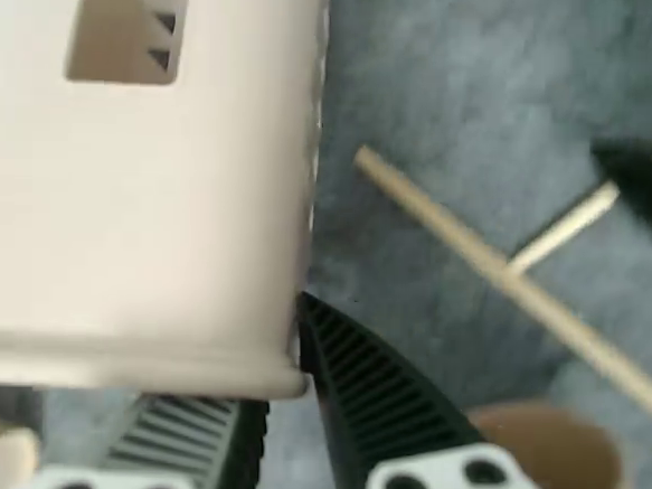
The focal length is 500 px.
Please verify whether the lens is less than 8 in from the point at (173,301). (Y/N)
Y
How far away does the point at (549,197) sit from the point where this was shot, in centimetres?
around 16.5 cm
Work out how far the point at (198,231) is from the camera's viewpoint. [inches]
around 3.9 in
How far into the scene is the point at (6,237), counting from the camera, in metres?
around 0.096 m
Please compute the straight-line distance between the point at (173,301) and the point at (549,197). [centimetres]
around 12.5 cm
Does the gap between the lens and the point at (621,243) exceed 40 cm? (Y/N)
N
